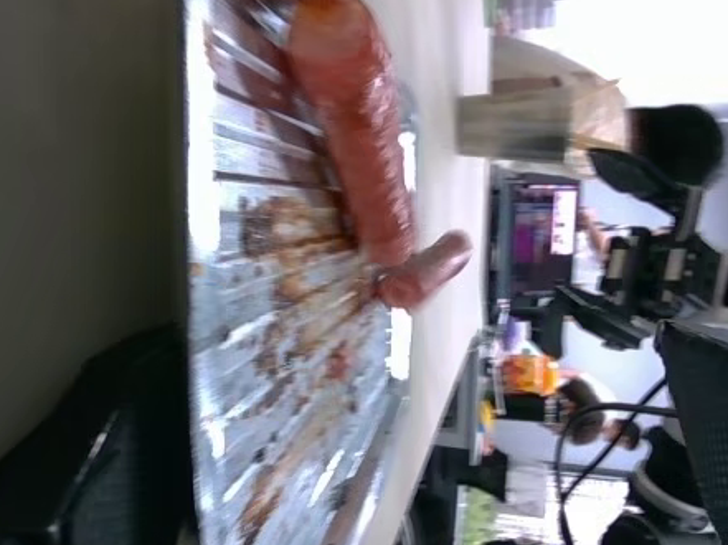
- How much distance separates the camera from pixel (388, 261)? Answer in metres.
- approx. 0.190 metres
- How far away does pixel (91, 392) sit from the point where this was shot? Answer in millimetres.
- approx. 70 millimetres
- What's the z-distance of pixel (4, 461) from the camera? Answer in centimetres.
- approx. 6.5 centimetres
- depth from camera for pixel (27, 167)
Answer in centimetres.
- approx. 7.3 centimetres
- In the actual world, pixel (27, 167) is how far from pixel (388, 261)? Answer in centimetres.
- approx. 12.6 centimetres
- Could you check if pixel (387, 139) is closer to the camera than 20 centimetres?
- yes
